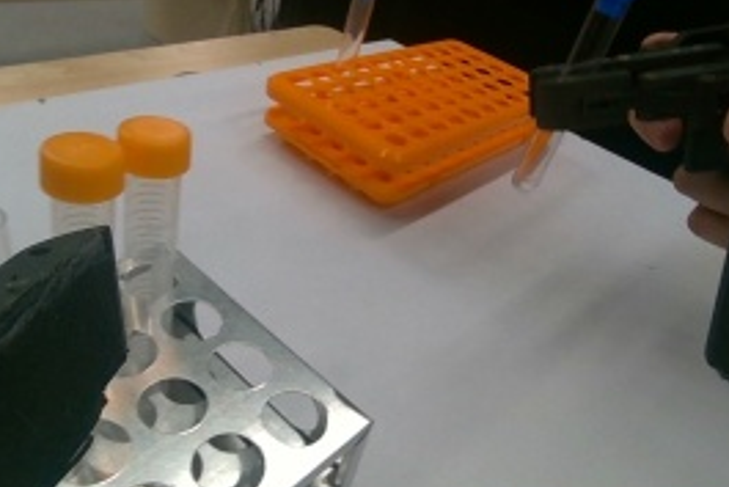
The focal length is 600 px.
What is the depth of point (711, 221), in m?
0.30
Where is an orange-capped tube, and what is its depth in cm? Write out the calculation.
Pixel: (83, 160)
Edges: (42, 182), (122, 182)
Apparent span = 122 - 42 = 80 px
Real span ≈ 1.9 cm
Depth = focal length * real span / apparent span = 600 * 1.9 / 80 = 14.2 cm
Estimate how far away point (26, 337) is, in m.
0.07
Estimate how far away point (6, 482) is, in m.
0.06
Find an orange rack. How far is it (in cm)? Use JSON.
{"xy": [397, 116], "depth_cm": 40.7}
